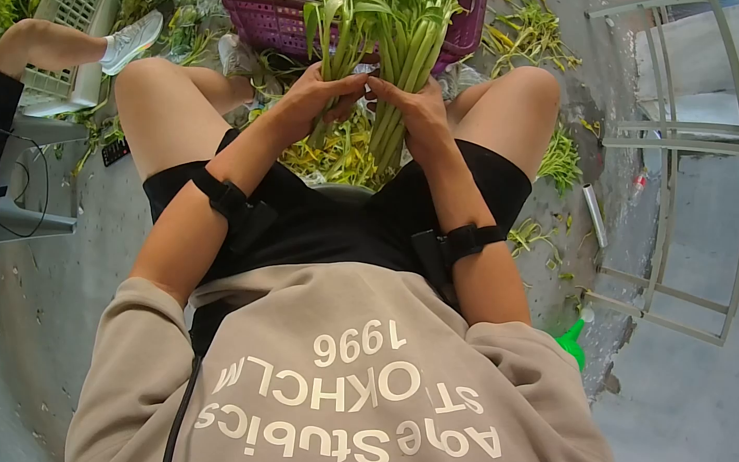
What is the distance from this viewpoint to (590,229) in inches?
46.46

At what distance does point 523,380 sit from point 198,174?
418mm

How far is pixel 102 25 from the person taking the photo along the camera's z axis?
675 millimetres

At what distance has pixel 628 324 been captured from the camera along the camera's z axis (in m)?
1.34

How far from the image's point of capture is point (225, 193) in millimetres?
331

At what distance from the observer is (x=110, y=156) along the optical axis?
0.80 meters

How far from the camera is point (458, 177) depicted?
1.244 feet

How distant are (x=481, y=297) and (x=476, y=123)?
0.26m

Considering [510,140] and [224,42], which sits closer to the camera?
[510,140]

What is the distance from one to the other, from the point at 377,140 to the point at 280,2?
1.387 feet

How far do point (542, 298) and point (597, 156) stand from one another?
689 millimetres

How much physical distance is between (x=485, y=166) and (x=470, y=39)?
0.39 metres

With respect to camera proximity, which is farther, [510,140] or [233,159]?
[510,140]

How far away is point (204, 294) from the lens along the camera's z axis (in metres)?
0.38

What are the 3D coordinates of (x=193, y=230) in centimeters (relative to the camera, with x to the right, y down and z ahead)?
(-18.6, 0.0, 30.3)

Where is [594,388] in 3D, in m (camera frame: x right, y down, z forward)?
(1.296, 0.892, 1.323)

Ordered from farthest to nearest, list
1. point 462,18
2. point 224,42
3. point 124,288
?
point 224,42 > point 462,18 > point 124,288

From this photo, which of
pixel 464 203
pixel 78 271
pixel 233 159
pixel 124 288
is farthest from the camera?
pixel 78 271

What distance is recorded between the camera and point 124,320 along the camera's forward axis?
0.23 m

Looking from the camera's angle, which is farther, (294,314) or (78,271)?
(78,271)

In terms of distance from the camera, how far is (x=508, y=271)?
36.9 cm

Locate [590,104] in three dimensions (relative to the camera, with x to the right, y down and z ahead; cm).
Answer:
(101.4, -57.9, 111.6)

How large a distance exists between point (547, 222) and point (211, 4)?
145.7 centimetres
